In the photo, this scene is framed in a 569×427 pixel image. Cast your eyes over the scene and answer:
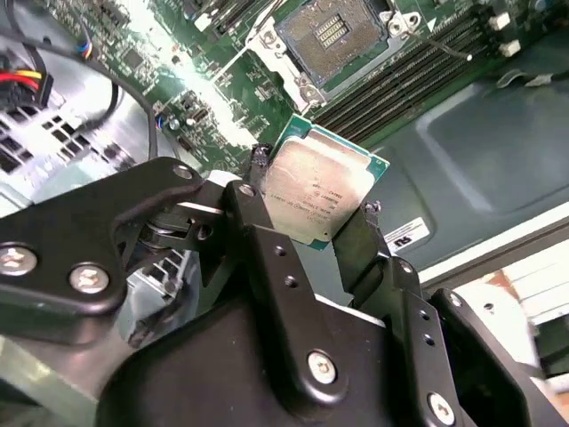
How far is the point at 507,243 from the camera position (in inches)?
5.91

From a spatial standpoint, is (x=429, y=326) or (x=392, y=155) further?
(x=392, y=155)

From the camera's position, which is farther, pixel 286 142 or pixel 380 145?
pixel 380 145

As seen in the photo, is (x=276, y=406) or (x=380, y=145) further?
(x=380, y=145)

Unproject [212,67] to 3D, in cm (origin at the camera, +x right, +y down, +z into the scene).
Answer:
(-5.1, -10.3, 25.3)

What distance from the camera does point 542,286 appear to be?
0.416 m

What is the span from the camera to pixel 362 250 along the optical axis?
0.139 metres

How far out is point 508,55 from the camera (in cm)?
22.9

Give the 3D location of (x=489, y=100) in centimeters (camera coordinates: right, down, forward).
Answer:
(14.1, -7.5, 23.8)

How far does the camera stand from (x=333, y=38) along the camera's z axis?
0.238m

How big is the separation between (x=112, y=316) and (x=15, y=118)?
0.842ft

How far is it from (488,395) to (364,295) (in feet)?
0.149

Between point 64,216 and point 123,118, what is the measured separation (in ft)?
0.814

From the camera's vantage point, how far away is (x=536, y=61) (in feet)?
0.748

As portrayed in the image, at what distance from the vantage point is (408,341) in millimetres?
83

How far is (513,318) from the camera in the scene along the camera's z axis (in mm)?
375

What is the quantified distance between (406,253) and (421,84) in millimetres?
137
